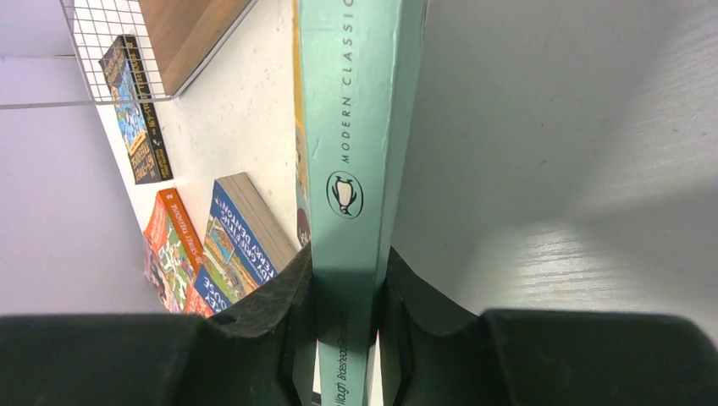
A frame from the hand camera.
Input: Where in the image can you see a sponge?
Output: This image doesn't seem to have a sponge in it.
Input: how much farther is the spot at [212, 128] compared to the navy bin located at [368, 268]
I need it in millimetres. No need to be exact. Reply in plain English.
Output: I can't find the navy bin in this picture.
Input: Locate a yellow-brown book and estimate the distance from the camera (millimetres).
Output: [364, 101], 71 millimeters
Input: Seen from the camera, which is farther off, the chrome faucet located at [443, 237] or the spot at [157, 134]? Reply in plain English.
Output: I can't see the chrome faucet here.
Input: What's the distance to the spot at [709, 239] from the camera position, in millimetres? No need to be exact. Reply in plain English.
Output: I'd say 112 millimeters.
